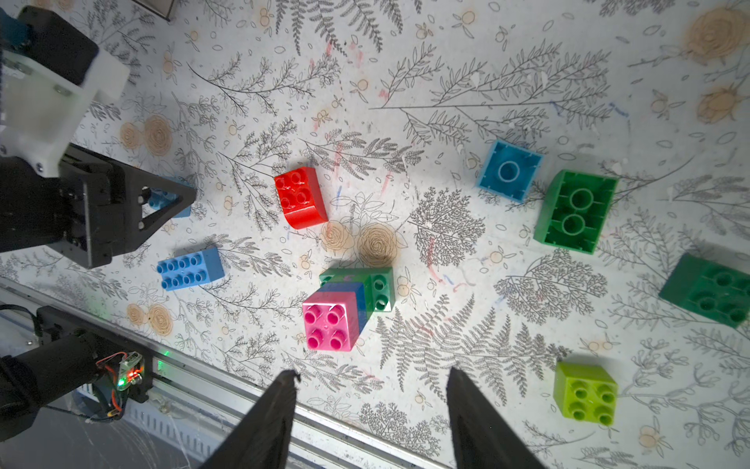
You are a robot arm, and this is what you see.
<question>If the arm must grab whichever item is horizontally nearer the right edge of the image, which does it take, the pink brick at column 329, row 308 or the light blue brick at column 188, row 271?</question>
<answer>the pink brick</answer>
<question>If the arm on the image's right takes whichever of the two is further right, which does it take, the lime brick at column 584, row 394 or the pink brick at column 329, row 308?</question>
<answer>the lime brick</answer>
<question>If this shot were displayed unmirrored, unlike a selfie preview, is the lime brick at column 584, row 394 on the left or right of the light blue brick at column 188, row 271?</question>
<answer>right</answer>
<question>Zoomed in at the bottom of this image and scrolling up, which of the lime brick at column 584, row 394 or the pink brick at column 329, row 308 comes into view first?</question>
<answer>the lime brick</answer>
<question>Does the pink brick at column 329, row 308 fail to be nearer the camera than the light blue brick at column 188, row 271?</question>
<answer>no</answer>
